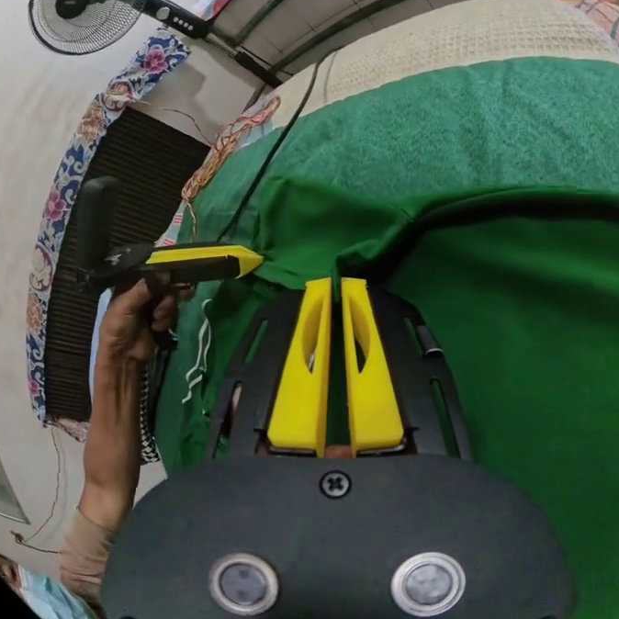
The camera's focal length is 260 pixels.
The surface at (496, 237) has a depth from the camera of 12.5 cm.
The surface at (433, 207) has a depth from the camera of 14.9 cm.
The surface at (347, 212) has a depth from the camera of 20.2 cm.
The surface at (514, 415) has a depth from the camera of 10.9 cm.
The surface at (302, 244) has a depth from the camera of 25.4 cm.
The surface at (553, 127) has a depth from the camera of 9.4 cm.
